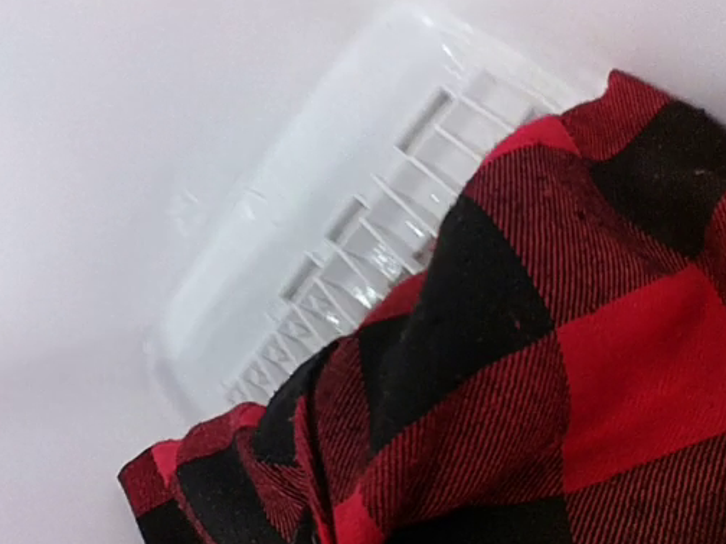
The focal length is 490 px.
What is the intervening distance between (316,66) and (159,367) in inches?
7.41

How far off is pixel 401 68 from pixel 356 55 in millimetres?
24

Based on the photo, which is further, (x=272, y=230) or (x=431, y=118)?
(x=272, y=230)

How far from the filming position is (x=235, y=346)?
0.25 m

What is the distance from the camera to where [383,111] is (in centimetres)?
21.3

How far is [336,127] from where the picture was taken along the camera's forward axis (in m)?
0.22

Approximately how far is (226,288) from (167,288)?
4.0 centimetres

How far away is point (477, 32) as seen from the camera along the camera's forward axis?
0.615 feet

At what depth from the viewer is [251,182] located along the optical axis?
0.24 metres

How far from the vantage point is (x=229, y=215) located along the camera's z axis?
24.7cm

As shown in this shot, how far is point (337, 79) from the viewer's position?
22.2 cm

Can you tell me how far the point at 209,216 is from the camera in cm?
24.3

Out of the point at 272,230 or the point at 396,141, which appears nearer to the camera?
the point at 396,141

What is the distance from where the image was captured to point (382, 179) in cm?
21.3

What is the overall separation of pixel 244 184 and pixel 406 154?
0.09 meters

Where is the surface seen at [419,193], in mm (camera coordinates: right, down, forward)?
(24, -33, 205)

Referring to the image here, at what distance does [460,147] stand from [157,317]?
0.19 metres

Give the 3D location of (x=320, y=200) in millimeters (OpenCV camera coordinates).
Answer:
(-20, -33, 226)

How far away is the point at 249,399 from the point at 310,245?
86mm

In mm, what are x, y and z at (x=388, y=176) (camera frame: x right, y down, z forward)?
(11, -42, 212)
